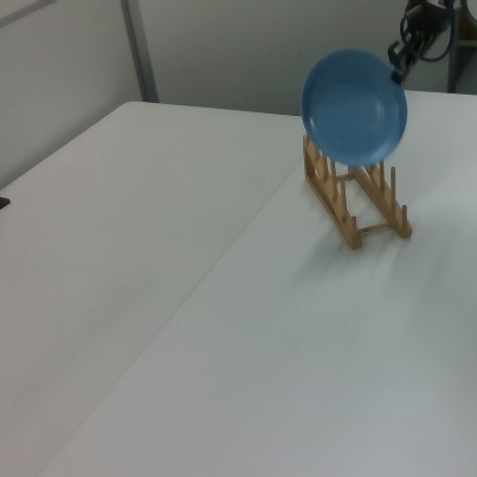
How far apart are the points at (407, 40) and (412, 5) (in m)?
0.056
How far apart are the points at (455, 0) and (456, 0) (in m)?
0.002
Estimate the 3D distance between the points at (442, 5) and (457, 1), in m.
0.023
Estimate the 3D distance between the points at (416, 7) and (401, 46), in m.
0.065
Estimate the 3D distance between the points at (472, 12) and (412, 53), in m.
0.237
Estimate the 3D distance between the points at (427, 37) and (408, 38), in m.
0.047
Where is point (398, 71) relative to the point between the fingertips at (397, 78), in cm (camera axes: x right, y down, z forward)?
-0.1, -0.4, -3.0
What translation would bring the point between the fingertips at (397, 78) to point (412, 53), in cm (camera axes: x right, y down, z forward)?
1.8, -2.3, -6.4
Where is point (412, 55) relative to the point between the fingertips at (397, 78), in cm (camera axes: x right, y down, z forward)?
1.7, -1.8, -7.2
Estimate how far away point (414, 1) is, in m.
1.109
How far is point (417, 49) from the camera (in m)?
1.174
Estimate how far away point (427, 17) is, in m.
1.107
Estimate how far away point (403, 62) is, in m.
1.178
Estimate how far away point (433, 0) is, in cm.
107.6
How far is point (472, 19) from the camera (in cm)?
97.8
